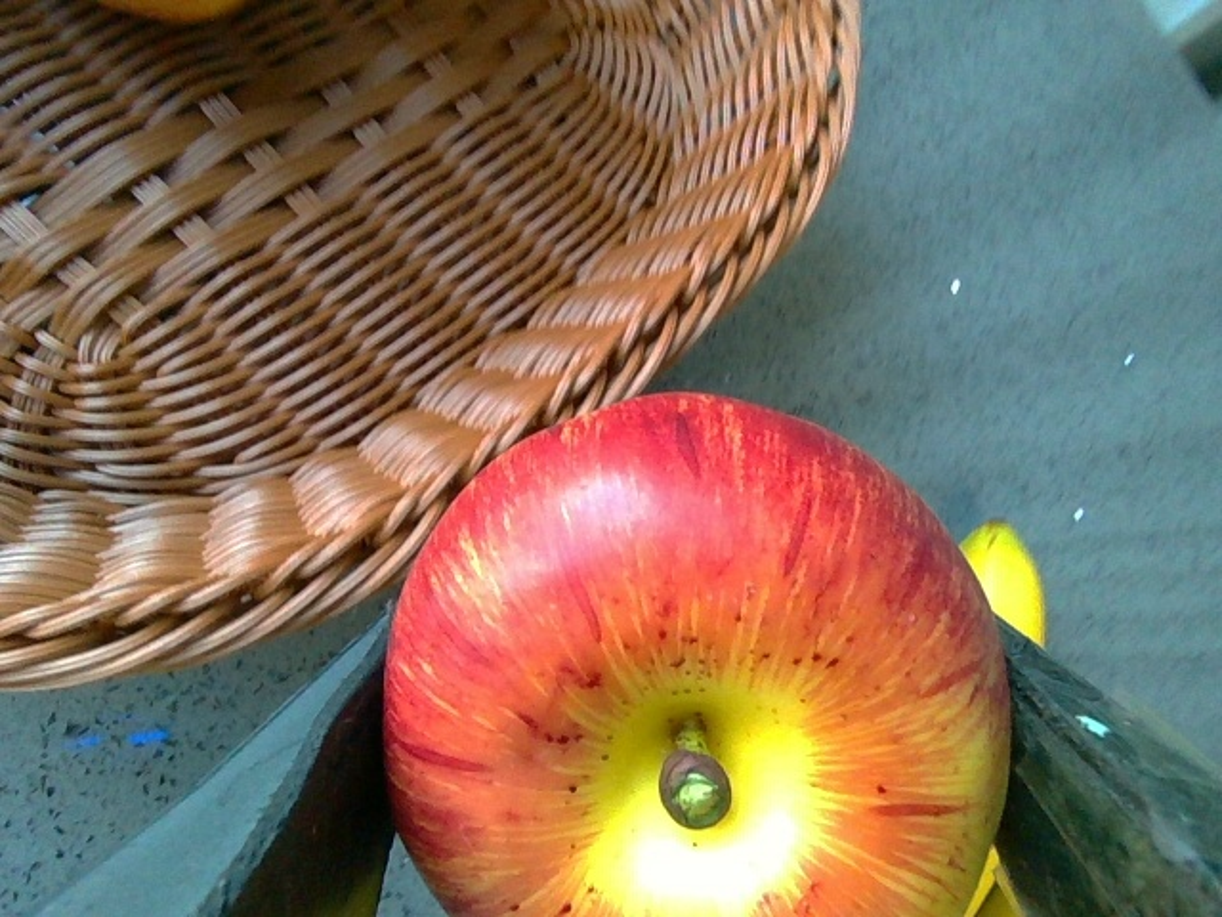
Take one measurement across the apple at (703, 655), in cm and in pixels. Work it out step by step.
True size ≈ 6.1 cm
Edges: (388, 655), (1001, 655)
Size in pixels = 1001 − 388 = 613 px
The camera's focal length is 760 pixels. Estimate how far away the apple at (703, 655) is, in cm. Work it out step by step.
Depth = focal length × true size ÷ size in pixels = 760 × 6.1 ÷ 613 = 7.6 cm
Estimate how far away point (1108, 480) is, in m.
0.342
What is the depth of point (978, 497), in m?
0.315
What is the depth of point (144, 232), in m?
0.204
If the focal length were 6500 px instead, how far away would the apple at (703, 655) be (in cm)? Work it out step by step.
Depth = focal length × true size ÷ size in pixels = 6500 × 6.1 ÷ 613 = 64.7 cm
